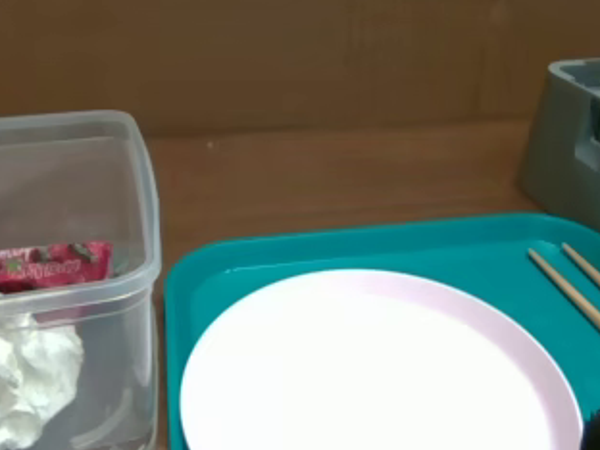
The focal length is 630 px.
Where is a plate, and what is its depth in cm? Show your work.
Location: (383, 418)
Edges: (179, 412), (579, 412)
Size in the image = 579 - 179 = 400 px
Physical size: about 18.3 cm
Distance = focal length * physical size / size in the image = 630 * 18.3 / 400 = 28.8 cm
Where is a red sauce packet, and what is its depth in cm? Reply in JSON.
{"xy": [6, 270], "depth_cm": 34.3}
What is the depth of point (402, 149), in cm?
59.7
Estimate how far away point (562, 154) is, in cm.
47.6
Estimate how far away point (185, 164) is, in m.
0.56
